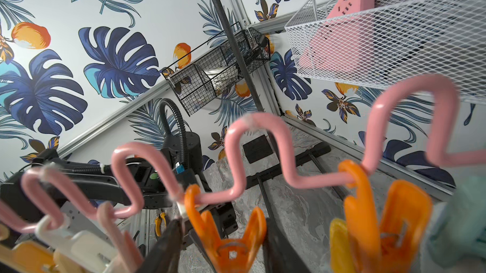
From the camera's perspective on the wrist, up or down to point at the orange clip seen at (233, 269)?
down
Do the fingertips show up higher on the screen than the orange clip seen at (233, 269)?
yes
